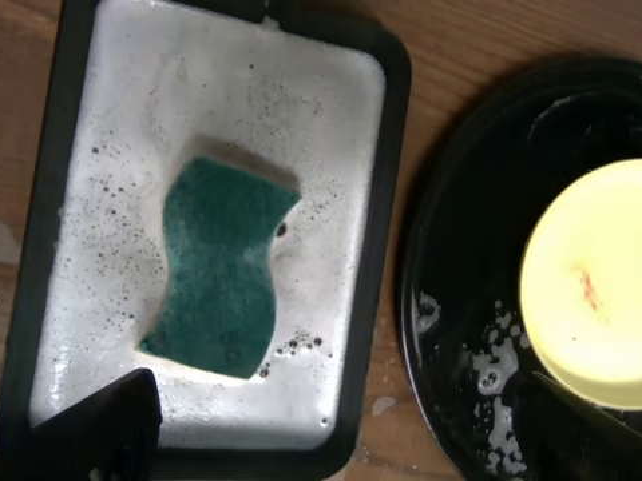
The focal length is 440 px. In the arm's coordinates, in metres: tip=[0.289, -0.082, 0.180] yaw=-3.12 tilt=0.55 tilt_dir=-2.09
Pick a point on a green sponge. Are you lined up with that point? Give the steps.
Green sponge: at (229, 207)
Spot straight below the gripper: (252, 300)
Offset right in the image ≈ -0.013 m
Offset up in the image ≈ 0.053 m
Image right, in the arm's axes = (cos(yaw), sin(yaw)) = (cos(-3.12), sin(-3.12)) = (-1.000, -0.022)
Image up, in the arm's axes = (-sin(yaw), cos(yaw)) = (0.022, -1.000)
Move = offset right × image right + offset up × image up = -0.013 × (-1.000, -0.022) + 0.053 × (0.022, -1.000) = (0.014, -0.053) m
Target = tip + move = (0.289, -0.082) + (0.014, -0.053) = (0.303, -0.135) m
Distance to move = √(0.014² + (-0.053)²) = 0.055 m
Lined up (within 0.02 m)? 0.055 ≥ 0.02, so no
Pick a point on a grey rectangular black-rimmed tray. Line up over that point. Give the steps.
Grey rectangular black-rimmed tray: at (261, 86)
Spot straight below the gripper: (252, 300)
Offset right in the image ≈ 0.006 m
Offset up in the image ≈ 0.129 m
Image right, in the arm's axes = (cos(yaw), sin(yaw)) = (cos(-3.12), sin(-3.12)) = (-1.000, -0.022)
Image up, in the arm's axes = (-sin(yaw), cos(yaw)) = (0.022, -1.000)
Move = offset right × image right + offset up × image up = 0.006 × (-1.000, -0.022) + 0.129 × (0.022, -1.000) = (-0.003, -0.129) m
Target = tip + move = (0.289, -0.082) + (-0.003, -0.129) = (0.286, -0.211) m
Distance to move = √((-0.003)² + (-0.129)²) = 0.129 m
Lined up before moving (within 0.02 m)? 0.129 ≥ 0.02, so no
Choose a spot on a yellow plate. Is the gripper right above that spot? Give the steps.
Yellow plate: at (638, 253)
Spot straight below the gripper: (252, 300)
Offset right in the image ≈ 0.297 m
Offset up in the image ≈ 0.027 m
Image right, in the arm's axes = (cos(yaw), sin(yaw)) = (cos(-3.12), sin(-3.12)) = (-1.000, -0.022)
Image up, in the arm's axes = (-sin(yaw), cos(yaw)) = (0.022, -1.000)
Move = offset right × image right + offset up × image up = 0.297 × (-1.000, -0.022) + 0.027 × (0.022, -1.000) = (-0.296, -0.034) m
Target = tip + move = (0.289, -0.082) + (-0.296, -0.034) = (-0.007, -0.116) m
Distance to move = √((-0.296)² + (-0.034)²) = 0.298 m
Lined up (within 0.02 m)? 0.298 ≥ 0.02, so no
